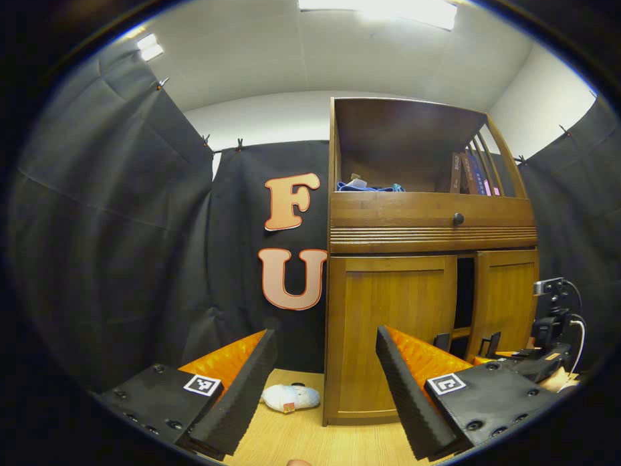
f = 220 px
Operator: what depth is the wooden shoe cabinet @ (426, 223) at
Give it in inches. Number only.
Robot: 15.6
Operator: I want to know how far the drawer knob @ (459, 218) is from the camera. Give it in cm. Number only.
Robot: 36.8
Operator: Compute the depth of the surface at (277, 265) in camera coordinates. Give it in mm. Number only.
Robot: 919
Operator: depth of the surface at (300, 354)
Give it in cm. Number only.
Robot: 86.2
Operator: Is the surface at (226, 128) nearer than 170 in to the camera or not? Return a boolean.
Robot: true
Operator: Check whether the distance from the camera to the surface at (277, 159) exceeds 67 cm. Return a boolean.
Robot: true
